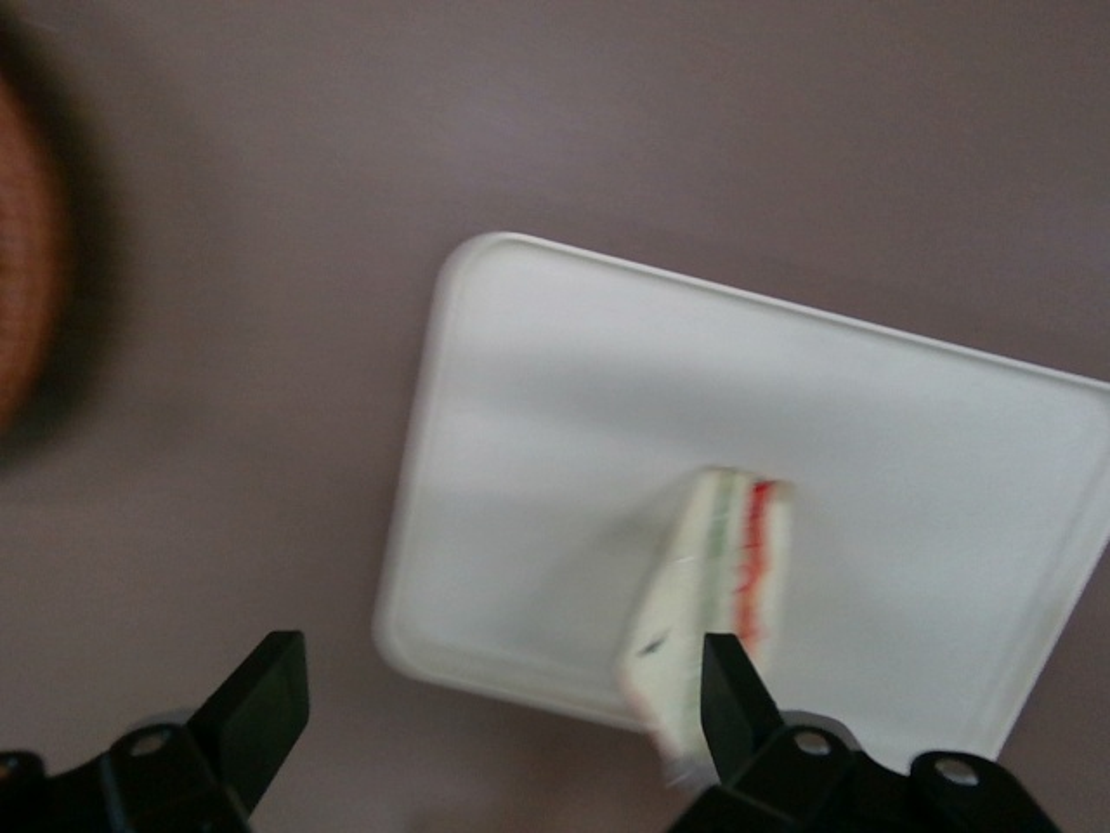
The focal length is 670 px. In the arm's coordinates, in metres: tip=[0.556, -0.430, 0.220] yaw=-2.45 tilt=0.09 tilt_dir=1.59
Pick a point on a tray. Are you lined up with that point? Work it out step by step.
Tray: pixel (573, 382)
Spot straight below the gripper: (557, 428)
Gap right in the picture ≈ 0.008 m
Gap up in the picture ≈ 0.026 m
Picture right, in the arm's axes = (cos(yaw), sin(yaw)) = (cos(-2.45), sin(-2.45)) = (-0.770, -0.638)
Picture up, in the arm's axes = (-sin(yaw), cos(yaw)) = (0.638, -0.770)
Move = gap right × picture right + gap up × picture up = 0.008 × (-0.770, -0.638) + 0.026 × (0.638, -0.770) = (0.010, -0.025) m
Goal = tip + move = (0.556, -0.430) + (0.010, -0.025) = (0.566, -0.455) m
Distance to move = √(0.010² + (-0.025)²) = 0.027 m
Lined up (within 0.02 m)? 0.027 ≥ 0.02, so no
